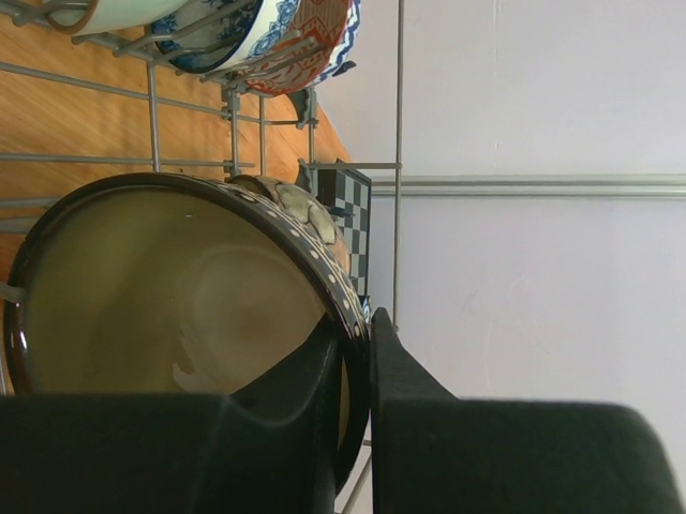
The remaining forward travel before the fingers are even with the red-white patterned bowl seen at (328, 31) is 0.224 m.
